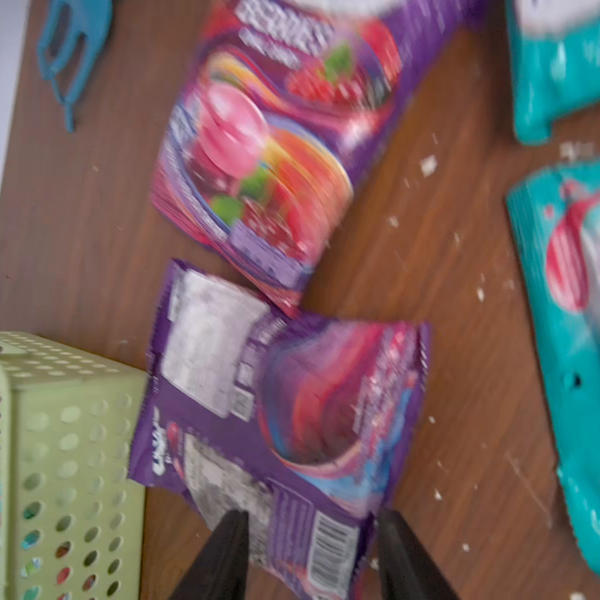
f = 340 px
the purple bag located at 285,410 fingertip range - 4.7 cm
